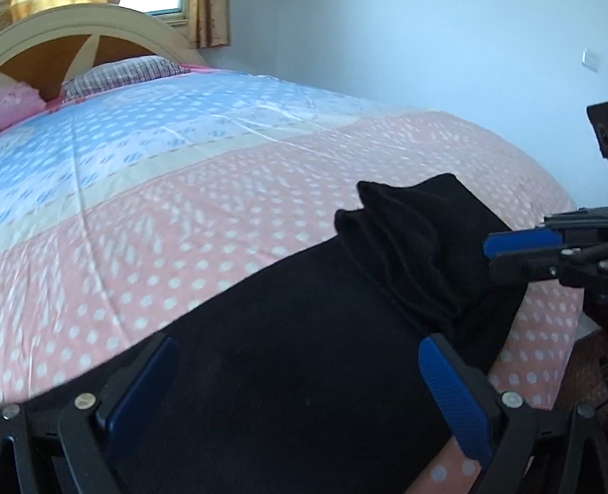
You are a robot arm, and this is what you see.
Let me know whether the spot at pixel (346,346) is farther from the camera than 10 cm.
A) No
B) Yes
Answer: B)
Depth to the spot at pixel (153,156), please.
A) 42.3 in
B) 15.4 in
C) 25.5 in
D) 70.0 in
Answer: B)
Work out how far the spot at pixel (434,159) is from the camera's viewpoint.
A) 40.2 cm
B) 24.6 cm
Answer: A)
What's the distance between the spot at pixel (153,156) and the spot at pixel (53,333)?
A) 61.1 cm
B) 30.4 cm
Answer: B)
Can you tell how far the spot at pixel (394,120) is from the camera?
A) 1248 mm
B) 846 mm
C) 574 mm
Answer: C)
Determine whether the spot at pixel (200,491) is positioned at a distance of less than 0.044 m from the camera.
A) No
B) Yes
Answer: A)
